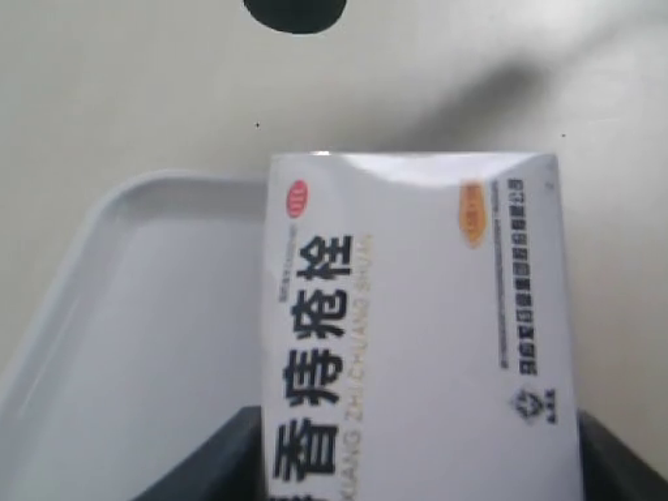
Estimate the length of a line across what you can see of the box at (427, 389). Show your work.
Actual size ≈ 4.9 cm
Endpoints: (262, 389), (573, 389)
Size in the image = 573 − 262 = 311 px
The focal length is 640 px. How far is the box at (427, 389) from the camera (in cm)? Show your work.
Distance from the camera = focal length × actual size / size in the image = 640 × 4.9 / 311 = 10.1 cm
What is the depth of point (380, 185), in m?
0.11
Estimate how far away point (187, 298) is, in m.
0.26
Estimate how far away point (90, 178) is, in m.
0.30
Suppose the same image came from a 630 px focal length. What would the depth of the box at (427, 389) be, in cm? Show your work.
Distance from the camera = focal length × actual size / size in the image = 630 × 4.9 / 311 = 9.9 cm
